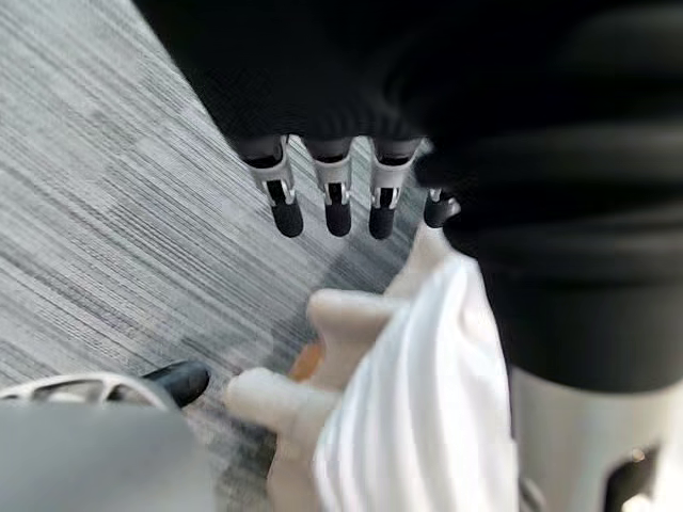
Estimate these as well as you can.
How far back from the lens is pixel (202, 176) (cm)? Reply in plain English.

Looking through the camera, pixel (202, 176) is about 57.6 cm away.

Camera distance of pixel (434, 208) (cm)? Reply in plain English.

From the viewpoint of this photo, pixel (434, 208) is 19.5 cm away.

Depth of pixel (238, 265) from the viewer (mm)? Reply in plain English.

Pixel (238, 265) is at a depth of 570 mm.

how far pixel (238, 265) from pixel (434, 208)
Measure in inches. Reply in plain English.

Going straight from pixel (238, 265) to pixel (434, 208) covers 17.8 in.

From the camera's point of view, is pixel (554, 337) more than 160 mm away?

No

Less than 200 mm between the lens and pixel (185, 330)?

No

